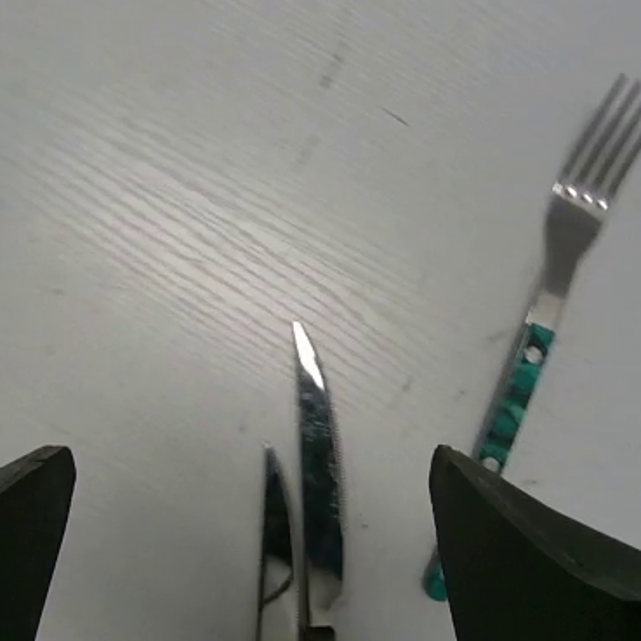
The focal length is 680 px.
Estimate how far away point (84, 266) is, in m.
0.273
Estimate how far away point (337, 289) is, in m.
0.277
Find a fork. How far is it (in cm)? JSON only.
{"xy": [631, 110], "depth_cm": 28.2}
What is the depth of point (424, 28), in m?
0.278
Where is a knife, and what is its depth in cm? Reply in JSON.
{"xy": [315, 412], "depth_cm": 27.6}
